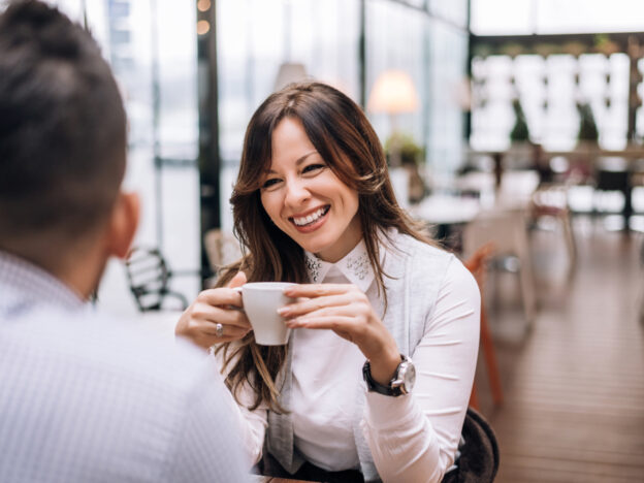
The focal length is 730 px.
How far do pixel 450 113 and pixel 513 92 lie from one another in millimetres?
1616

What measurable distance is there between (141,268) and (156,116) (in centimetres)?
126

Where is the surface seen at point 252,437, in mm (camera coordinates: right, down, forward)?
(-132, 371, 1379)

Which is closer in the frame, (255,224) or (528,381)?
(255,224)

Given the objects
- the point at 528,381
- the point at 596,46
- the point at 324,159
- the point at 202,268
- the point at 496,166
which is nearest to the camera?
the point at 324,159

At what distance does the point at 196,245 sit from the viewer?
5165mm

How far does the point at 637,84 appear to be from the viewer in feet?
40.9

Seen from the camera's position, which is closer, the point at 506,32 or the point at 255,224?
the point at 255,224

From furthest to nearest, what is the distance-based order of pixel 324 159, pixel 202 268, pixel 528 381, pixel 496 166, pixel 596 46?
pixel 596 46
pixel 496 166
pixel 202 268
pixel 528 381
pixel 324 159

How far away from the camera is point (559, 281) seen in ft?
23.9

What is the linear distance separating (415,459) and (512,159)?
12042 millimetres

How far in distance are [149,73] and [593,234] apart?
787 cm

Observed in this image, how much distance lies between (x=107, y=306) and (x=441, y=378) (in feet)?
12.0

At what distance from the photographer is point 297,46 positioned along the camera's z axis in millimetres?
6054

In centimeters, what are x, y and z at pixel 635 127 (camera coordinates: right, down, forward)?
(544, -198, 1265)

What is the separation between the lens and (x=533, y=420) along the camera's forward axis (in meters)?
3.67

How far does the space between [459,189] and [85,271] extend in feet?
25.0

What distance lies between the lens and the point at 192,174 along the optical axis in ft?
16.5

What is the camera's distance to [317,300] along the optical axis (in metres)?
1.00

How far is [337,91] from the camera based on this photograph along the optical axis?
1.48m

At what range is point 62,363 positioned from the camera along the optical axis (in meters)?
0.55

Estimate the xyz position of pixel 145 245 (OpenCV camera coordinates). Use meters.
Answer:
(-1.15, 0.02, 4.73)
